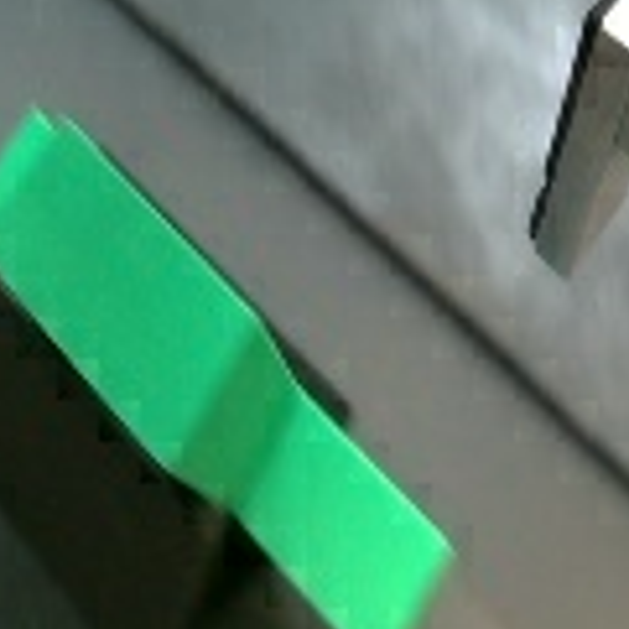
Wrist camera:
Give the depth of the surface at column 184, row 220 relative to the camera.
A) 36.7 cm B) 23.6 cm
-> A
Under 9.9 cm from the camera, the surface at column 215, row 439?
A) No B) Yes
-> A
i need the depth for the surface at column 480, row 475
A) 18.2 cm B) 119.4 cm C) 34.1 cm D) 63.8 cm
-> C
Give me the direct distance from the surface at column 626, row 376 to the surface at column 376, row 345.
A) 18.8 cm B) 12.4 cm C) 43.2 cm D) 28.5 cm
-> B
